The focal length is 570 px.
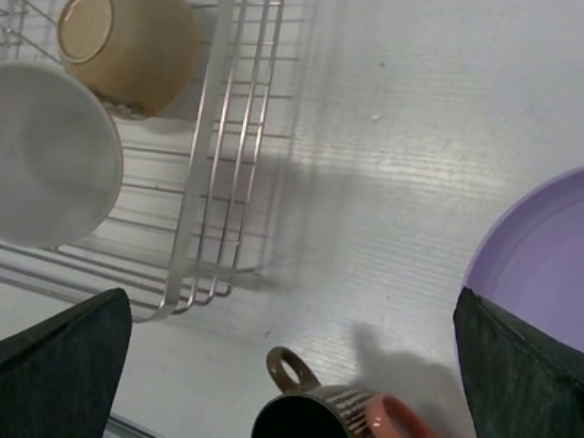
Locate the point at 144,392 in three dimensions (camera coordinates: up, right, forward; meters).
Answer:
(-0.148, -0.125, 0.487)

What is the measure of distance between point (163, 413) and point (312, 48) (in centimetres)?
31.8

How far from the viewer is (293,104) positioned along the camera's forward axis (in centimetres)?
43.9

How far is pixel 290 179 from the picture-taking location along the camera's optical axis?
0.434m

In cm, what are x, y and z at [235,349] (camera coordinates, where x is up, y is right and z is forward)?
(-10.2, -4.4, 44.5)

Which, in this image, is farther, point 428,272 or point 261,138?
point 261,138

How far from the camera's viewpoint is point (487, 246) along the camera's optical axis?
0.337 meters

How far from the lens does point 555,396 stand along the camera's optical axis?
0.086m

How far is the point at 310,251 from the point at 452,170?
0.116m

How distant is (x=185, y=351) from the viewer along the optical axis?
0.469 m

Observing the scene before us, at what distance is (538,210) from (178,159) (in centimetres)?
29.2

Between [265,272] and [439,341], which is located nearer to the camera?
[439,341]

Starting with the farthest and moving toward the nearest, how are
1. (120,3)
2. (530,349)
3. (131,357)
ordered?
(131,357)
(120,3)
(530,349)

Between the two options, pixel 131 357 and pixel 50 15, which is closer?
pixel 131 357

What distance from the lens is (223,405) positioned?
446mm

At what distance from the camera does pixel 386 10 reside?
40.8cm

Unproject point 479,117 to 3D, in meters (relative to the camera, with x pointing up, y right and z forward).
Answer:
(0.066, 0.122, 0.368)

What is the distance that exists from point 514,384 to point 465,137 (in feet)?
0.951

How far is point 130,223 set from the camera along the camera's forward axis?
50.9 cm

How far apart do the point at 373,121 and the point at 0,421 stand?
347 millimetres

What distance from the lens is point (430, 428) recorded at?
363 mm

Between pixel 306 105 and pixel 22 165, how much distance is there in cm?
20.3

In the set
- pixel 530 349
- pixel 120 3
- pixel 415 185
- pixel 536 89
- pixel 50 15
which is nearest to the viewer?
pixel 530 349
